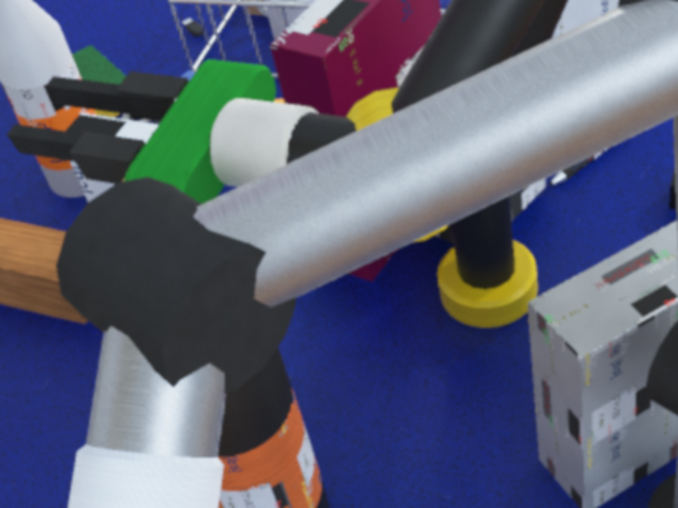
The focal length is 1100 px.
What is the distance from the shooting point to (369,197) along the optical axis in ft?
1.478

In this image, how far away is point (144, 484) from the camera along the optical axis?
44.1cm

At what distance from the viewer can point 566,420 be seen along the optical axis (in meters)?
0.804

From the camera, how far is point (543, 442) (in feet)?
2.866

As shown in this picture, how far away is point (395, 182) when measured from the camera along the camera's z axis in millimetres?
450

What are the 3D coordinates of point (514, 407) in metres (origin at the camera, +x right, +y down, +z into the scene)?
(0.152, 0.132, 0.946)

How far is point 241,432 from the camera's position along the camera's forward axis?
0.757m

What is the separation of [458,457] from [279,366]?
230 millimetres

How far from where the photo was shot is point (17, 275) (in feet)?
3.569

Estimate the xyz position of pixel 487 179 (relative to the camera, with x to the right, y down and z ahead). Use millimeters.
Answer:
(62, -31, 453)

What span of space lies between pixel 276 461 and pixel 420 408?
0.668 ft

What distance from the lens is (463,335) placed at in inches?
39.80

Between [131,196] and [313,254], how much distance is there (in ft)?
0.274

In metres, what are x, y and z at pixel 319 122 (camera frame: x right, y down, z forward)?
(-0.013, -0.087, 0.730)

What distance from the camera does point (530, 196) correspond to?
111.2 cm
